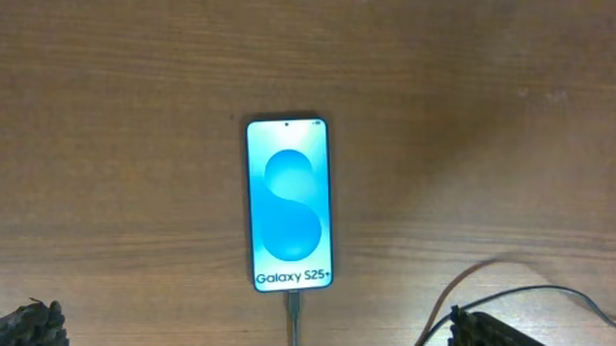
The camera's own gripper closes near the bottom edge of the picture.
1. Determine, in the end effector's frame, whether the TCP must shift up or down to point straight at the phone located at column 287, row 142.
Go down.
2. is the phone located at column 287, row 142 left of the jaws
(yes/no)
no
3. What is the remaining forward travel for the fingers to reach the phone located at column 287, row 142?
291 millimetres along the approach axis.
